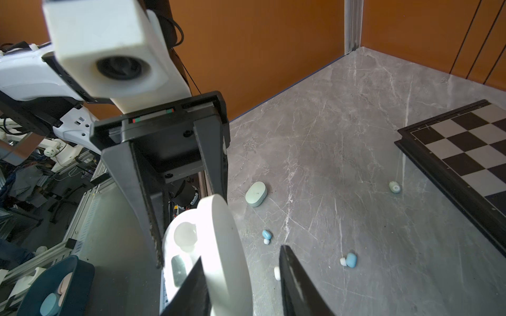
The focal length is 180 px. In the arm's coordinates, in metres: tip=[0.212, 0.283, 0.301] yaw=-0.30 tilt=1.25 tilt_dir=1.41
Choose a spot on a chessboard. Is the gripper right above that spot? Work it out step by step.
Chessboard: at (454, 145)
Spot straight below the gripper: (245, 253)
Gap right in the picture ≈ 0.306 m
Gap up in the picture ≈ 0.198 m
Picture right, in the arm's axes = (cos(yaw), sin(yaw)) = (cos(-0.30), sin(-0.30)) = (0.955, -0.296)
Picture up, in the arm's axes = (-sin(yaw), cos(yaw)) = (0.296, 0.955)
Move = gap right × picture right + gap up × picture up = 0.306 × (0.955, -0.296) + 0.198 × (0.296, 0.955) = (0.351, 0.099) m
Target = tip + move = (0.212, 0.283) + (0.351, 0.099) = (0.563, 0.382) m
Length of the move = √(0.351² + 0.099²) = 0.365 m
Lined up (within 0.02 m)? 0.365 ≥ 0.02, so no
